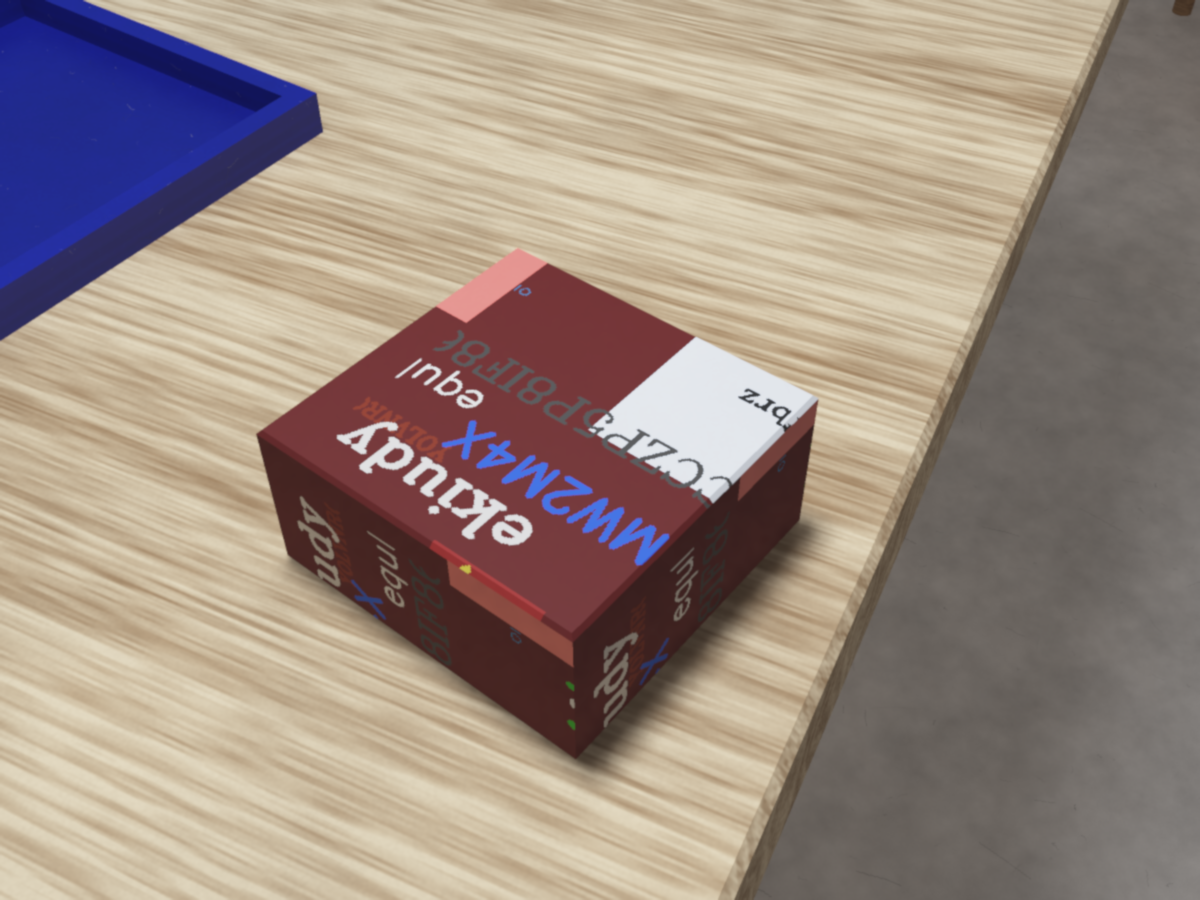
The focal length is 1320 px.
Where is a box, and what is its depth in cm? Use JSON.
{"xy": [541, 489], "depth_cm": 21.1}
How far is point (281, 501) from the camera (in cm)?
23.1
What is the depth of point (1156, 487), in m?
1.304
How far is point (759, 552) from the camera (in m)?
0.239
